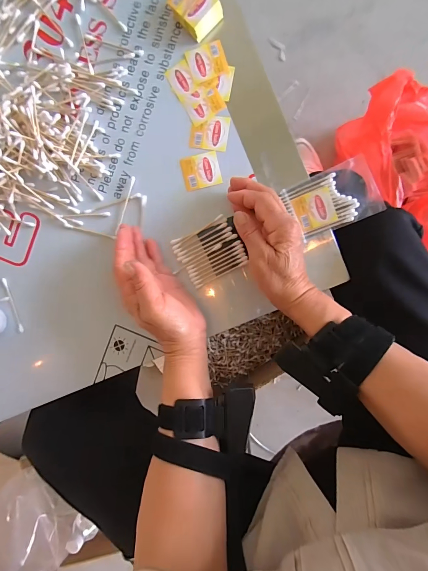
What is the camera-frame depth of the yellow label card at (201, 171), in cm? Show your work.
Edges: (182, 176), (219, 167)
Physical span parallel to the image plane ≈ 4.6 cm
Span in pixels = √((219 − 182)² + (176 − 167)²) = 38 px
Focal length ≈ 300 px
Depth = focal length × physical span / span in pixels = 300 × 4.6 / 38 = 36.3 cm
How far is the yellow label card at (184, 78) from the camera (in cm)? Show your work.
Edges: (175, 65), (194, 100)
Physical span parallel to the image plane ≈ 4.8 cm
Span in pixels = √((194 − 175)² + (100 − 65)²) = 40 px
Depth = focal length × physical span / span in pixels = 300 × 4.8 / 40 = 36.0 cm
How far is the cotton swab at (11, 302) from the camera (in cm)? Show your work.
Edges: (1, 278), (21, 333)
Physical span parallel to the image plane ≈ 7.5 cm
Span in pixels = √((21 − 1)² + (333 − 278)²) = 59 px
Depth = focal length × physical span / span in pixels = 300 × 7.5 / 59 = 38.1 cm
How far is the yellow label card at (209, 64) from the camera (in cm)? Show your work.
Edges: (189, 69), (225, 55)
Physical span parallel to the image plane ≈ 4.5 cm
Span in pixels = √((225 − 189)² + (69 − 55)²) = 39 px
Depth = focal length × physical span / span in pixels = 300 × 4.5 / 39 = 34.6 cm
